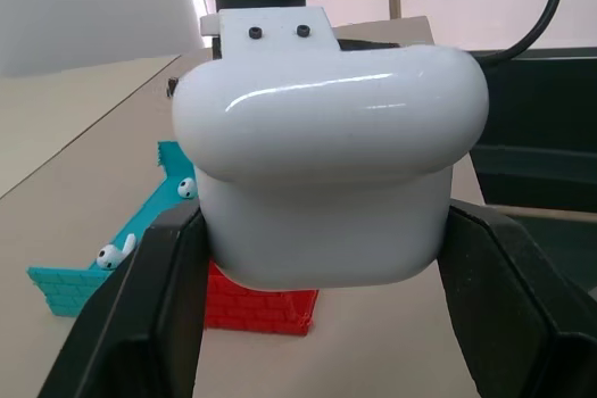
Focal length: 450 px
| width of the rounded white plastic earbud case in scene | 53 mm |
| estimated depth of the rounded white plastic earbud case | 72 mm |
